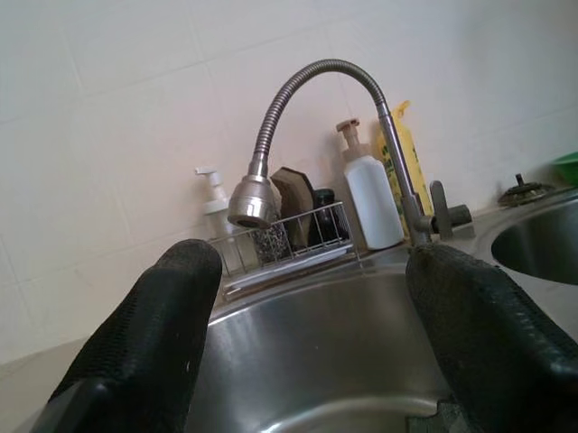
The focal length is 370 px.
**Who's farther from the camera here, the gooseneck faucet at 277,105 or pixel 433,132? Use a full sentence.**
Checking the gooseneck faucet at 277,105 against pixel 433,132, the farther from the camera turns out to be pixel 433,132.

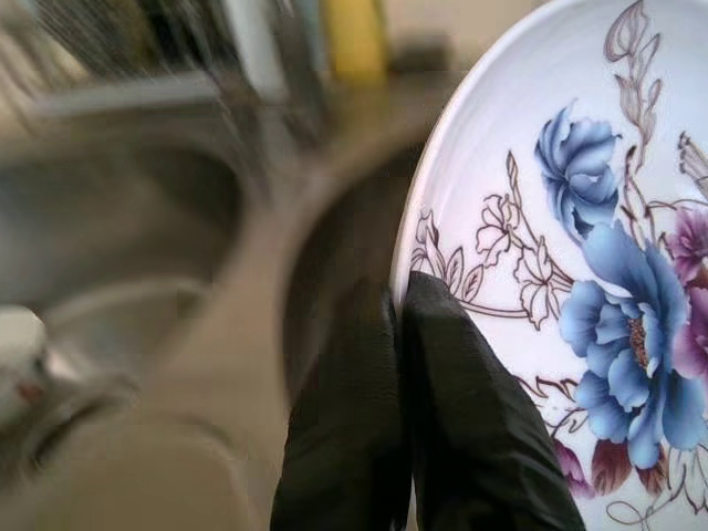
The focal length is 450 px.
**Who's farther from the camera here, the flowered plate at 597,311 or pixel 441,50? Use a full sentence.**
Checking the flowered plate at 597,311 against pixel 441,50, the farther from the camera turns out to be pixel 441,50.

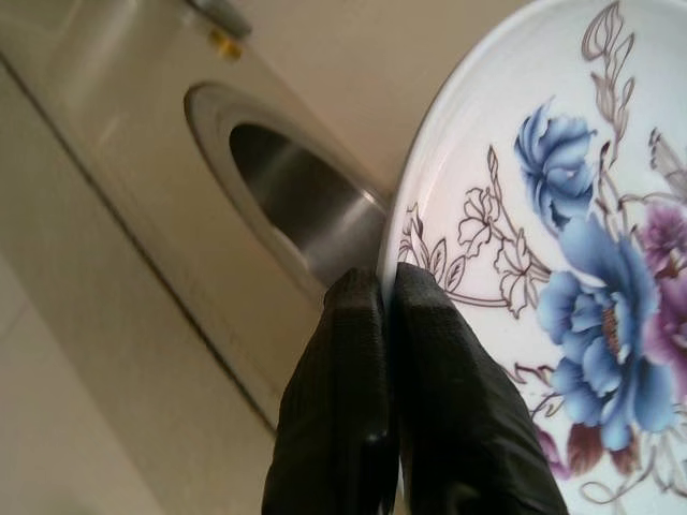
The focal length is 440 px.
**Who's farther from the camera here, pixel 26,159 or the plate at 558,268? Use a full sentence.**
Checking pixel 26,159 against the plate at 558,268, the farther from the camera turns out to be pixel 26,159.

